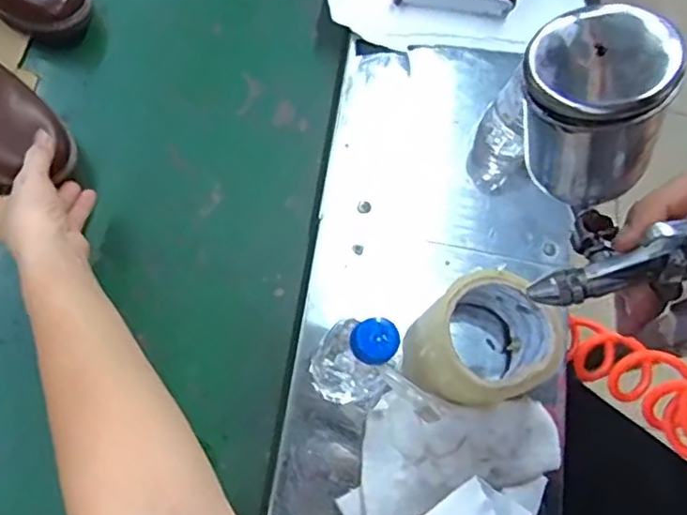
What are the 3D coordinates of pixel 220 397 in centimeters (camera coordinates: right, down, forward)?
(-11.0, 12.1, 52.5)

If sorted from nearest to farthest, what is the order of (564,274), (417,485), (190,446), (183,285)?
(564,274), (190,446), (417,485), (183,285)

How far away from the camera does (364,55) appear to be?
0.614 meters

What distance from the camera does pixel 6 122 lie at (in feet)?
1.713

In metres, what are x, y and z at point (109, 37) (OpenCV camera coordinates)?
(-0.249, -0.232, 0.618)

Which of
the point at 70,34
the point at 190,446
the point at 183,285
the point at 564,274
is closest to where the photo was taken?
the point at 564,274

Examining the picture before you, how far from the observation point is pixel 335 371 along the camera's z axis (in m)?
0.496

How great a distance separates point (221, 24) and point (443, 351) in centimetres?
41.2

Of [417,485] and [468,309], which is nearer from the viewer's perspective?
[417,485]

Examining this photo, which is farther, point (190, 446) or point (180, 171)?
point (180, 171)

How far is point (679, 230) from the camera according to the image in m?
0.277

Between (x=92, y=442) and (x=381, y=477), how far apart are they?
0.832 ft

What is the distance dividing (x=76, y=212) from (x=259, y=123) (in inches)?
7.83

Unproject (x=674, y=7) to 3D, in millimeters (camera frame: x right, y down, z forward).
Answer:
(864, -668, 1737)

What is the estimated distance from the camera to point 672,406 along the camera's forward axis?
458 mm

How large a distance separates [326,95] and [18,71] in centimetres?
31.1

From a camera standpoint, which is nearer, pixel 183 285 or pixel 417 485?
pixel 417 485

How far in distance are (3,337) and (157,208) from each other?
0.180 meters

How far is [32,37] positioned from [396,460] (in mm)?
537

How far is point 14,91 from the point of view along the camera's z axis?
51.8 centimetres

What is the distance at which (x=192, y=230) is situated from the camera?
56.7cm

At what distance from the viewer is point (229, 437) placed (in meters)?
0.514

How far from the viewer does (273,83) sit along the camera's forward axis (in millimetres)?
620
